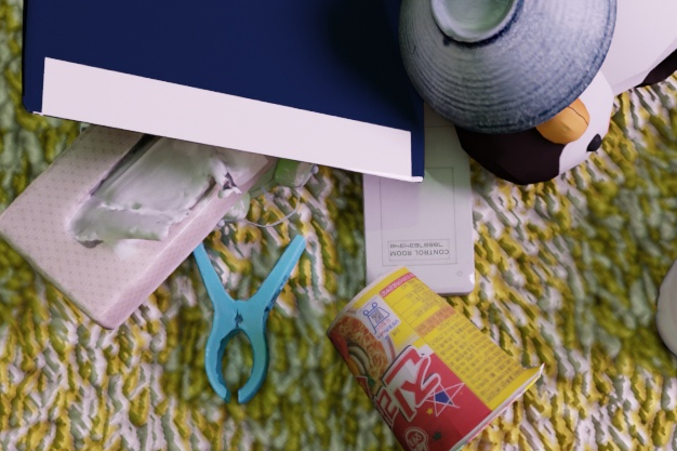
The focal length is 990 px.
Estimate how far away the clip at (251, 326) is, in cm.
66.6
